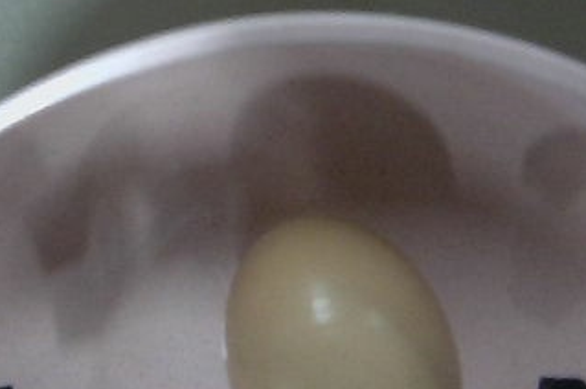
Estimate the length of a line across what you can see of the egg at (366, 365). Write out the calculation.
Physical span ≈ 4.3 cm
Edges: (226, 365), (458, 365)
Span in the image = 458 − 226 = 232 px
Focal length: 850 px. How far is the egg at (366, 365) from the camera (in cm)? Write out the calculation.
Distance from the camera = focal length × physical span ÷ span in the image = 850 × 4.3 ÷ 232 = 15.8 cm
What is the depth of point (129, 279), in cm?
17.4
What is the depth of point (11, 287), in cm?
16.1
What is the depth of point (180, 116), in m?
0.160
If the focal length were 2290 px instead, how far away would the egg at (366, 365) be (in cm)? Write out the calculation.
Distance from the camera = focal length × physical span ÷ span in the image = 2290 × 4.3 ÷ 232 = 42.4 cm
